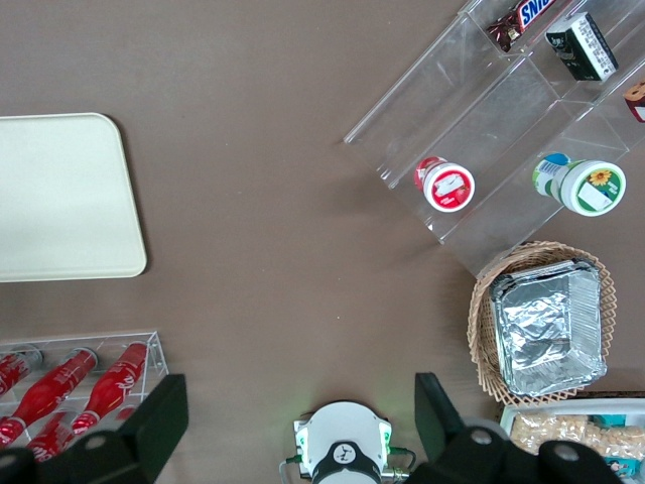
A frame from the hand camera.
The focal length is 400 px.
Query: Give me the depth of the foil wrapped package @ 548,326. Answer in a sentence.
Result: In camera coordinates, the foil wrapped package @ 548,326 has a depth of 609 millimetres.
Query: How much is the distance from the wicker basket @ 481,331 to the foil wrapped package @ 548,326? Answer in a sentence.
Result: Measured in 3D, the distance from the wicker basket @ 481,331 to the foil wrapped package @ 548,326 is 98 millimetres.
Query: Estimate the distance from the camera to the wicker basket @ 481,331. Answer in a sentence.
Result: The depth of the wicker basket @ 481,331 is 658 millimetres.
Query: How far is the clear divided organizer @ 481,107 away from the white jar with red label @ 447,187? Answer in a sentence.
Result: As the crow flies, the clear divided organizer @ 481,107 to the white jar with red label @ 447,187 is 209 millimetres.
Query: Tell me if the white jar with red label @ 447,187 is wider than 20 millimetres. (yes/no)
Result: Yes
